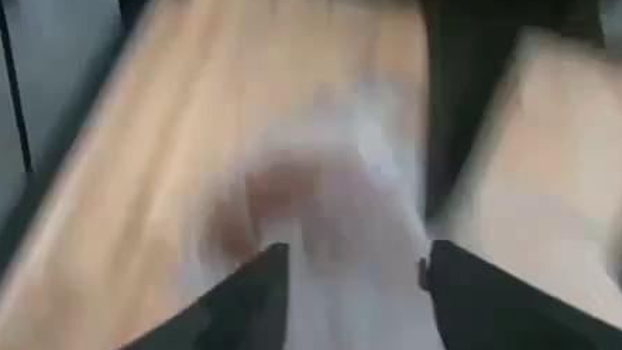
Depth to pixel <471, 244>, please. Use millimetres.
About 301 mm

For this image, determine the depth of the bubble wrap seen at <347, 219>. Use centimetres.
About 29.0 cm

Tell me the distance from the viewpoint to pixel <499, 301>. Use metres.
About 0.073 m

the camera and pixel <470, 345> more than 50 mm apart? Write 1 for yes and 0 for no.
1

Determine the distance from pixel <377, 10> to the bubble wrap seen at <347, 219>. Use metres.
About 0.205 m

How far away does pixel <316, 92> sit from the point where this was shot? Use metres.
About 0.339 m

